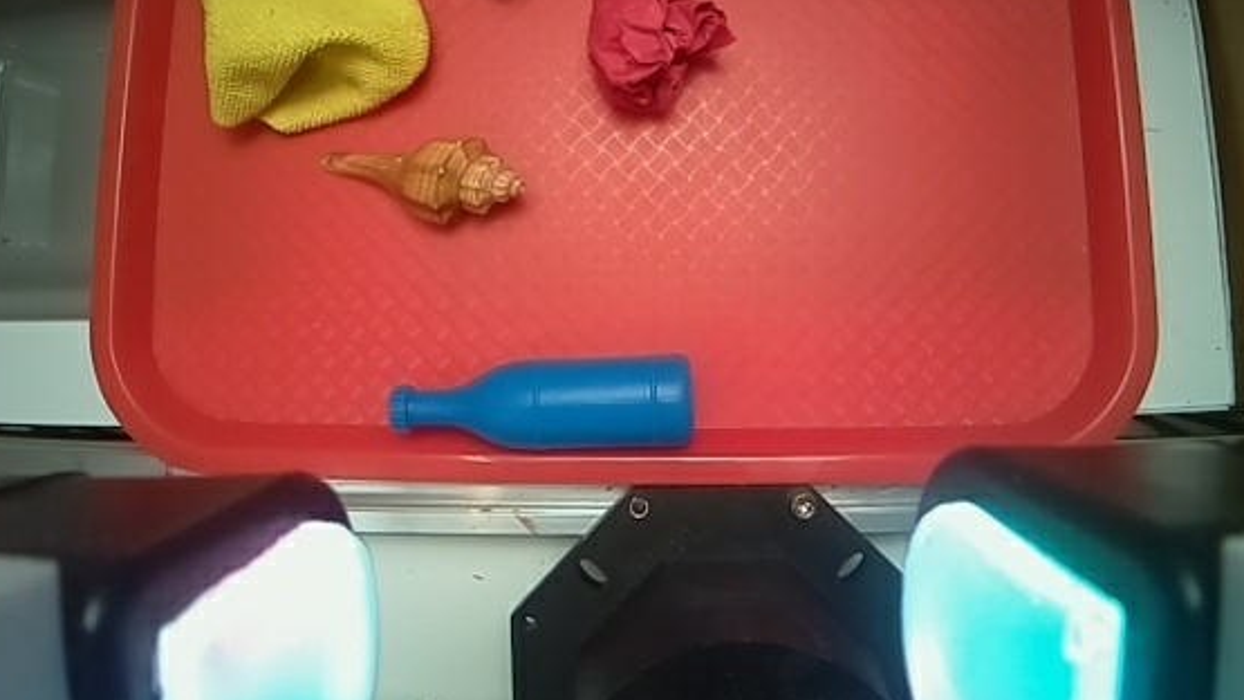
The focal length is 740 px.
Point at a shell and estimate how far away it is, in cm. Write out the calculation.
Location: (444, 180)
Endpoints: (420, 147), (430, 220)
Size in the image = √((430 - 420)² + (220 - 147)²) = 74 px
Actual size ≈ 2.8 cm
Distance = focal length × actual size / size in the image = 740 × 2.8 / 74 = 28.0 cm
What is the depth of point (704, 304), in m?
0.291
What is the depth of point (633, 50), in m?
0.264
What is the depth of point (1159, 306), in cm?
29.1
